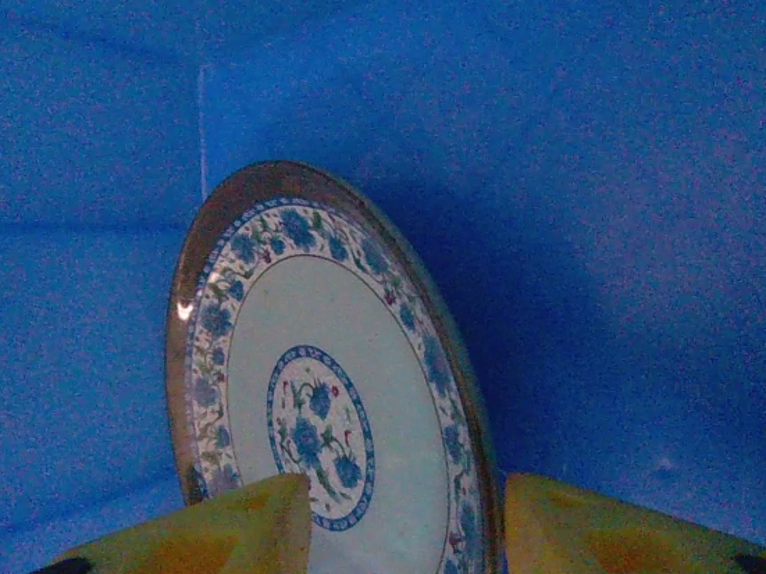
Prompt: Q: how far are the fingertips from the cream plate at (x=317, y=363) in inches? Round it. Number only.
Response: 3

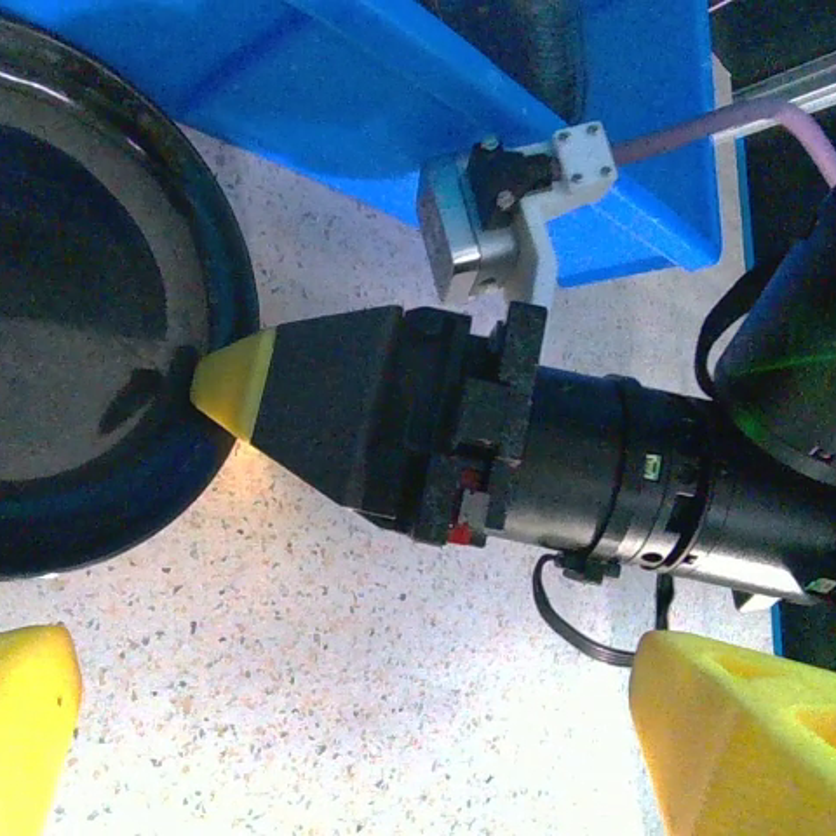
Prompt: Q: how far are the fingertips from the black plate at (x=16, y=253) in inches? Round it. Number only.
Response: 6

